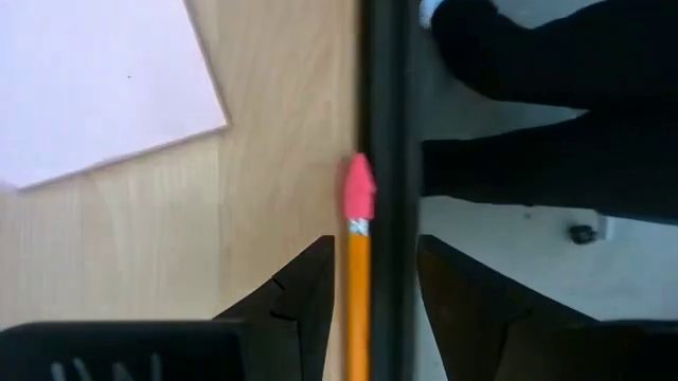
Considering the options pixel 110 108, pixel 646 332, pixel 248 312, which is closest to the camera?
pixel 646 332

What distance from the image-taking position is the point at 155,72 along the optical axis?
121 millimetres

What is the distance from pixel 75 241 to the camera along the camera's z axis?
12.1 centimetres

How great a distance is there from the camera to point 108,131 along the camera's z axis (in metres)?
0.119

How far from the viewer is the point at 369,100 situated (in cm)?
13.1

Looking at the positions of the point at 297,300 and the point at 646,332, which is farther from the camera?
the point at 297,300

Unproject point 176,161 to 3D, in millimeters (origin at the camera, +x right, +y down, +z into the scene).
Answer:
(-61, -12, 126)

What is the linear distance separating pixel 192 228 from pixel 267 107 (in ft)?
0.176

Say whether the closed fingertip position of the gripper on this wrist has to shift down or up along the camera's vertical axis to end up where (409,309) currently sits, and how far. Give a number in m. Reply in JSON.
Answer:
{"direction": "down", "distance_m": 0.024}

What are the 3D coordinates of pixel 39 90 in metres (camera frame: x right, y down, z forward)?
(-0.103, -0.035, 0.116)

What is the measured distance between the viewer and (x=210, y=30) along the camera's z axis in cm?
12.6

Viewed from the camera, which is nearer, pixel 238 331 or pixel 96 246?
pixel 238 331

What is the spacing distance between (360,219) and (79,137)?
10.2 cm

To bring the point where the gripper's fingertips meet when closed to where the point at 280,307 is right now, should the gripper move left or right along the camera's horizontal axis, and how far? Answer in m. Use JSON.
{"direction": "left", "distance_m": 0.021}

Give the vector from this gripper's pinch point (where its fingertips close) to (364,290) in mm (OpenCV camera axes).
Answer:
(-2, 17, 18)

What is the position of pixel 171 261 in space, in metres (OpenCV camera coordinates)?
(-0.063, 0.025, 0.127)

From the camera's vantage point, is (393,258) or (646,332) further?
(393,258)

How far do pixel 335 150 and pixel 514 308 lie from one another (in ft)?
0.297

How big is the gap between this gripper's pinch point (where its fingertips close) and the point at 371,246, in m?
0.020

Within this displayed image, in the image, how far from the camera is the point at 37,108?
4.56 inches

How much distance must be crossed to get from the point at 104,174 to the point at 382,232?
0.103 meters

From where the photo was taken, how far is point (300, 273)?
7.8 cm

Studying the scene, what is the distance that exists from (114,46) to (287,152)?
0.070 m

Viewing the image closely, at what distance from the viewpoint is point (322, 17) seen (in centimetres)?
13.5

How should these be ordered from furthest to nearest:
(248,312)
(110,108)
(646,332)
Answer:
(110,108) > (248,312) > (646,332)

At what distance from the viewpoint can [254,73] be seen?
130mm

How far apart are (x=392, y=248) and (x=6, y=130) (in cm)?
14.0
